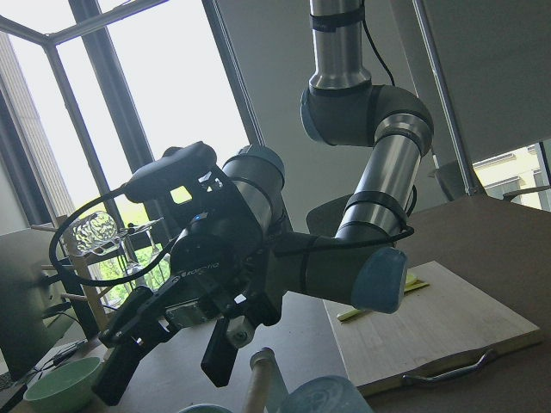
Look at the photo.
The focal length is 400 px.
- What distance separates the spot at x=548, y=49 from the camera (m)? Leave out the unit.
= 2.318
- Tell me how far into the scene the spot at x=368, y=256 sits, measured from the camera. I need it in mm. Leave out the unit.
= 408
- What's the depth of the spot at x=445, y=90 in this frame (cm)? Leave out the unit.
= 123.6
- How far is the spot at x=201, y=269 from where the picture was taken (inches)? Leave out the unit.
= 12.0
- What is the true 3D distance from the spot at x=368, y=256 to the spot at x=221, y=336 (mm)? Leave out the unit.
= 208
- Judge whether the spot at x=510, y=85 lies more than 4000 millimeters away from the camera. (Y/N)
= N
